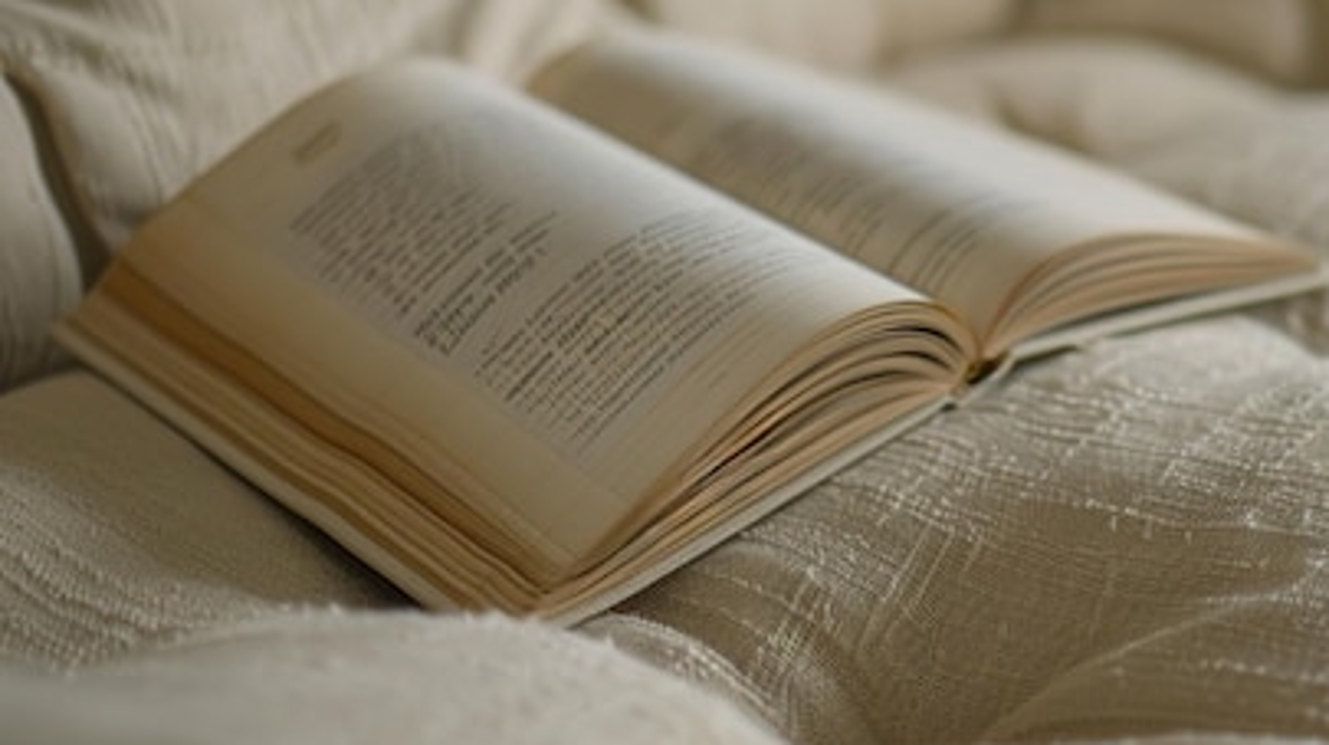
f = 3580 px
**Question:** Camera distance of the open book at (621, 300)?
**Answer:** around 82 centimetres

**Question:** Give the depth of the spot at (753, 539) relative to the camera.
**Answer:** around 80 centimetres

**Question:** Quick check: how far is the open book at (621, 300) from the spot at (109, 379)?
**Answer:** around 14 centimetres

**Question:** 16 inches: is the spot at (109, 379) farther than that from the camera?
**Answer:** yep

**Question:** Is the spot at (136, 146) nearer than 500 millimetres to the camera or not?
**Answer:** nope

